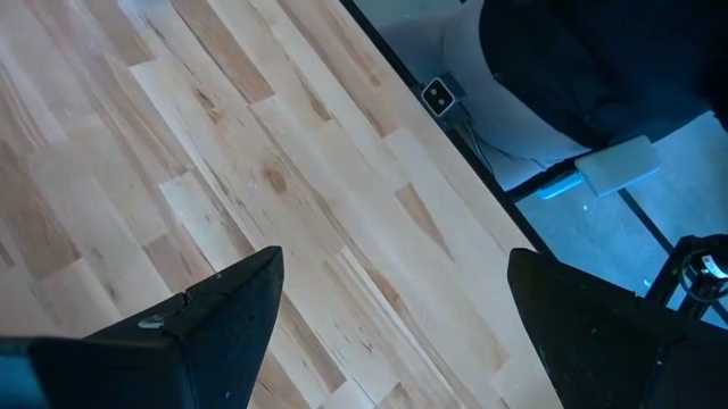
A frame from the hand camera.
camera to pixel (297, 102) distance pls 0.480 m
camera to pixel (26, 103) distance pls 0.374 m
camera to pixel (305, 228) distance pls 0.426 m
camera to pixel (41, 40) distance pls 0.399 m
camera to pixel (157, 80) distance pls 0.428 m
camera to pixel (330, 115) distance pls 0.490 m
